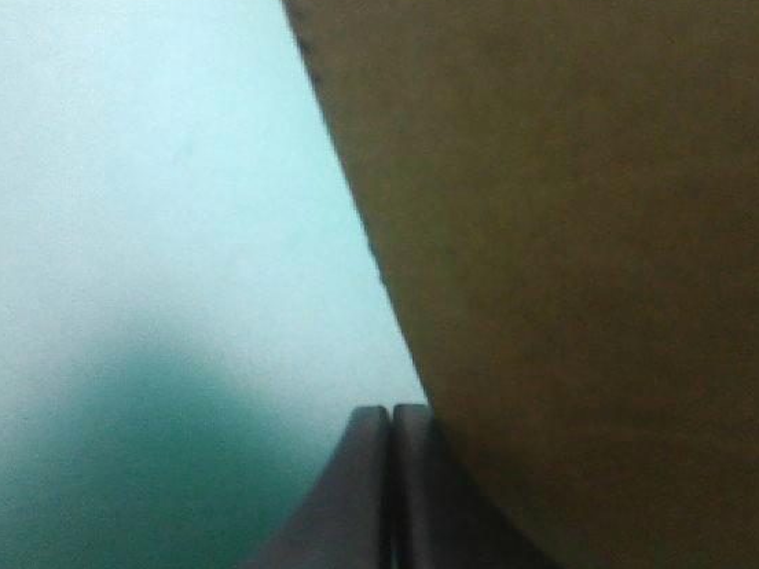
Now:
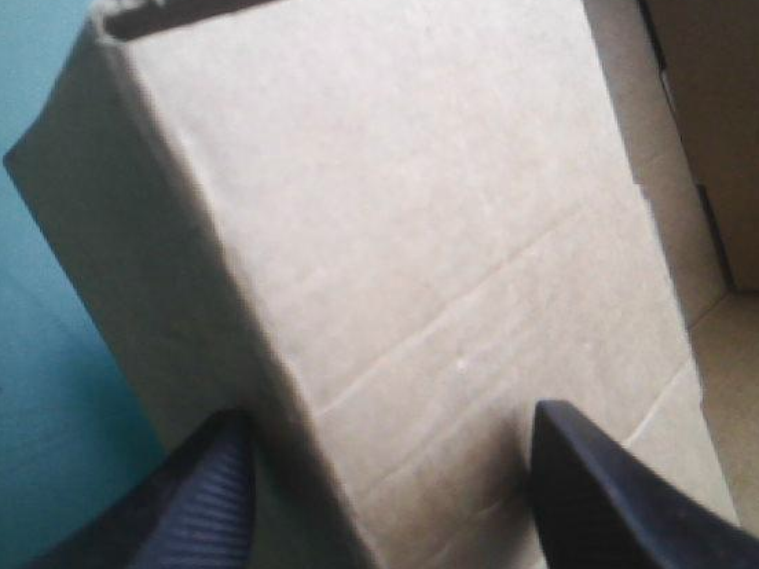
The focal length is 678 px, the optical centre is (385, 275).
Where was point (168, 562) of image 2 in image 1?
on the gripper
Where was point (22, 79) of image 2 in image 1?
out of view
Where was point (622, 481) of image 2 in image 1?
on the gripper
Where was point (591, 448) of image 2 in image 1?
on the gripper
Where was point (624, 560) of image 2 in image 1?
on the gripper
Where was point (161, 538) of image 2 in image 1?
on the gripper
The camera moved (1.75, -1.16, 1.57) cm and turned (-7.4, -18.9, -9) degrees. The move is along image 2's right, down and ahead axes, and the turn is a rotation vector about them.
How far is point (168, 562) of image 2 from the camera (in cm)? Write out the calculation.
Match in image 1: it moves with the camera, so can't triangulate
Depth ≈ 8.0 cm
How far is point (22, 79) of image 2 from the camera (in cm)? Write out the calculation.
Match in image 1: out of view, so can't triangulate
Depth ≈ 32.7 cm
